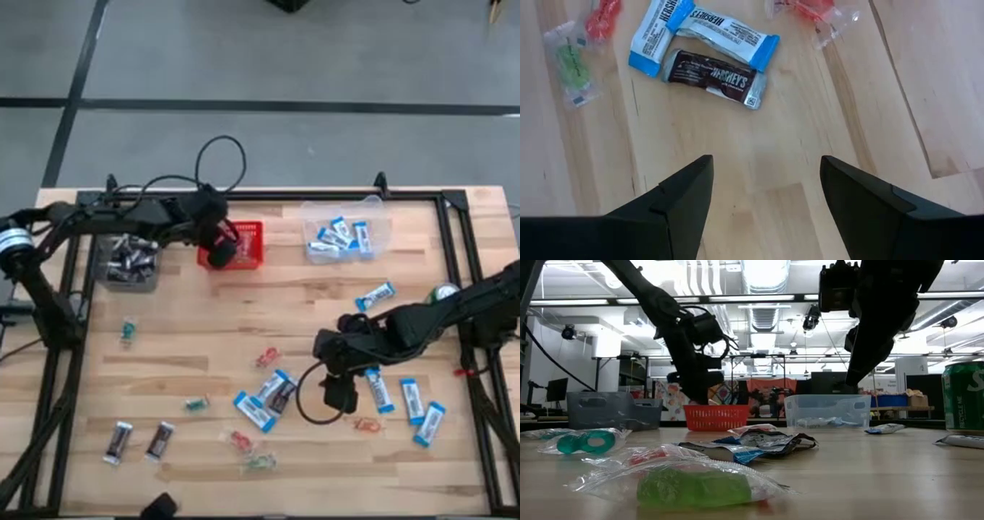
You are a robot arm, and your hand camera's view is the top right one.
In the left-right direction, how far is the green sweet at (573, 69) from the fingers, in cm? 18.0 centimeters to the left.
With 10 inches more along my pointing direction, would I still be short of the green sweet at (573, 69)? No.
